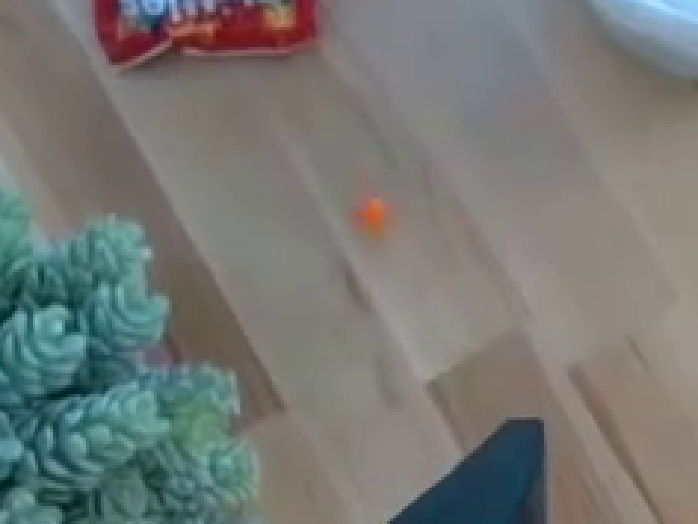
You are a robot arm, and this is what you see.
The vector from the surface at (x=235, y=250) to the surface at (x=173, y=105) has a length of 5.7 centimeters.
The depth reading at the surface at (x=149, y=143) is 36.6 centimeters.
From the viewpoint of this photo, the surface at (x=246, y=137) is 35.7 centimeters away.
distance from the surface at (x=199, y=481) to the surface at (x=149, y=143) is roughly 14.3 centimeters
